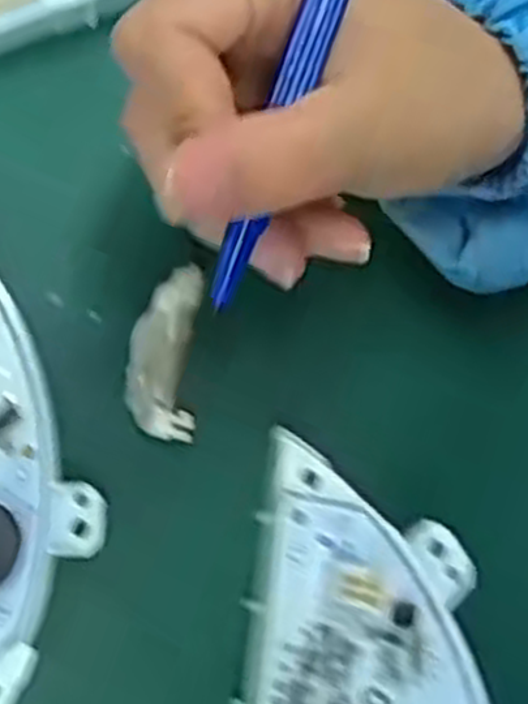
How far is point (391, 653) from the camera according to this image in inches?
10.55

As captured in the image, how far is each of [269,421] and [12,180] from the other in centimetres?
10.6

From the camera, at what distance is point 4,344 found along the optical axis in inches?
10.25

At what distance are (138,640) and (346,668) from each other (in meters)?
0.06

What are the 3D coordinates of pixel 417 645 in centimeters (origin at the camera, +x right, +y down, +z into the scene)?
(3.6, 7.0, 27.0)

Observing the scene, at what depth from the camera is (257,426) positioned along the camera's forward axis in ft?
0.93

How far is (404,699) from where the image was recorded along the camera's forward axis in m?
0.27

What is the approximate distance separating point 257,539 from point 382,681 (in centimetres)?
4.5

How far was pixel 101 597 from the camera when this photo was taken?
0.896ft

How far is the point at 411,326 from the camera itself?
31.4 cm

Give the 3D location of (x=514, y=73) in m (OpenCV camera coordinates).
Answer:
(0.059, -0.066, 0.232)

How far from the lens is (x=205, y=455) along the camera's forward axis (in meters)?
0.28

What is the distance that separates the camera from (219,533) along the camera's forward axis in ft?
0.92

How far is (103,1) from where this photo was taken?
0.944 feet

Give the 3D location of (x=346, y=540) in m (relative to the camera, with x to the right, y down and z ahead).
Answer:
(0.020, 0.046, 0.271)

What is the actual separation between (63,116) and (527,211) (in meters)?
0.14
